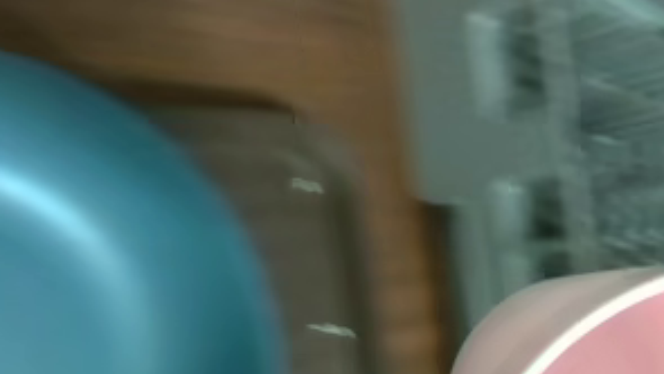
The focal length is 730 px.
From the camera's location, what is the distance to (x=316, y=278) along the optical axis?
369 mm

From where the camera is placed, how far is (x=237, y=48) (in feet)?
1.19

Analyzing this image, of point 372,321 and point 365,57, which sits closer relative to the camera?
point 372,321

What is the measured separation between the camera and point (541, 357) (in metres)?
0.08

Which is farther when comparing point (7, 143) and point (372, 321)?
point (372, 321)

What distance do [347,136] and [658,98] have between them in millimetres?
396

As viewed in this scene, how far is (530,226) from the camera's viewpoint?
1.290ft

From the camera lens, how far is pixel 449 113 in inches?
16.59

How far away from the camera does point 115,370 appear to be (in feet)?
0.93

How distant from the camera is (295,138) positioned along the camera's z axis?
36.9 centimetres

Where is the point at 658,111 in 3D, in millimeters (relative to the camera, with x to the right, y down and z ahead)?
(300, -71, 642)

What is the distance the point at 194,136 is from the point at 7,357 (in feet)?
0.39

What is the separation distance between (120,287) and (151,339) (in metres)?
0.02

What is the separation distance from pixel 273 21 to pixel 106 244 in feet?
0.51

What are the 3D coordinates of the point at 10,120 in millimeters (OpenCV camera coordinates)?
(-99, -20, 248)

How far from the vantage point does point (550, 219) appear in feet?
1.25

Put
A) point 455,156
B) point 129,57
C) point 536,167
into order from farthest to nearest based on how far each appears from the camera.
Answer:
point 455,156 → point 536,167 → point 129,57

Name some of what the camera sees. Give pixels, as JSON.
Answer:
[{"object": "rack", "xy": [584, 84]}]
